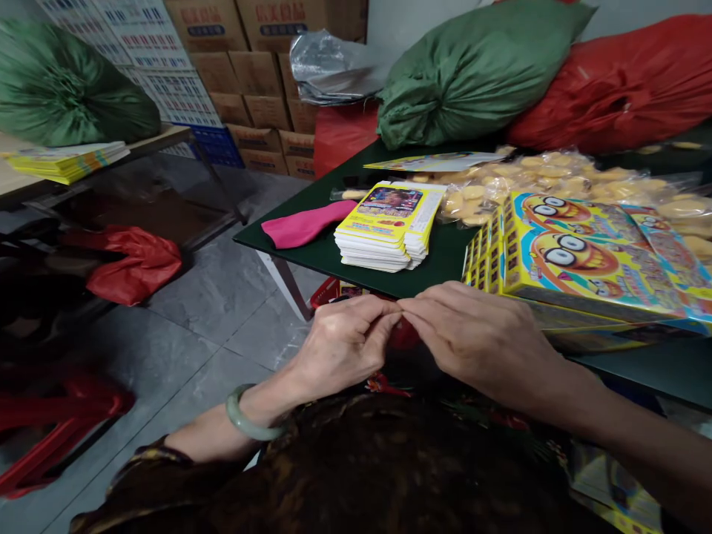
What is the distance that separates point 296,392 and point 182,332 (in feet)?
4.127

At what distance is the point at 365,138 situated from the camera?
1.121m

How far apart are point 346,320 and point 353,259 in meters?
0.232

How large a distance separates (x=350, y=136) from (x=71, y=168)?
1.102 meters

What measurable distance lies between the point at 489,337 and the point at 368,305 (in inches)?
2.99

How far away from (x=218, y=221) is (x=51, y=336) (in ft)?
3.611

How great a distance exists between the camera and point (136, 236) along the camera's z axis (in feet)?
3.427

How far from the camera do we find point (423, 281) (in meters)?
0.410

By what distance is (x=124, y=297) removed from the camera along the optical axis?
3.531 feet

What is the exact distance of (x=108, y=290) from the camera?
3.538 ft

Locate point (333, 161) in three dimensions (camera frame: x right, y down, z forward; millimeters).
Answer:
(-137, -817, 1344)

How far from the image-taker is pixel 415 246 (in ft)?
1.145

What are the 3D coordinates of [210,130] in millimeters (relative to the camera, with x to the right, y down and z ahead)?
(-1139, -1414, 1705)

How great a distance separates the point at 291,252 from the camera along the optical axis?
0.439 metres

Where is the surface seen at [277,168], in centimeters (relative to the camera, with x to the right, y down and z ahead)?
(-69.0, -113.7, 195.8)

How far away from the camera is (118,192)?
0.969 metres

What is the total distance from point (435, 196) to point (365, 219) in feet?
0.477

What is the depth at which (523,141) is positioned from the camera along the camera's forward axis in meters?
0.753
